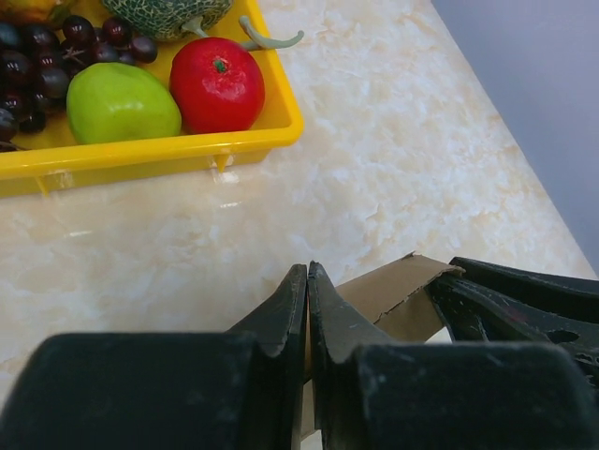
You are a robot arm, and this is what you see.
The cardboard at (389, 295) is offset from the yellow tray at (57, 164), in the camera's directions, by 18.2 centimeters to the right, 6.7 centimeters down and 4.8 centimeters back.
the on-screen vertical direction for getting the red fruit at (217, 82) to the yellow tray at (57, 164) is down
Relative to the red fruit at (217, 82), the gripper is on the right.
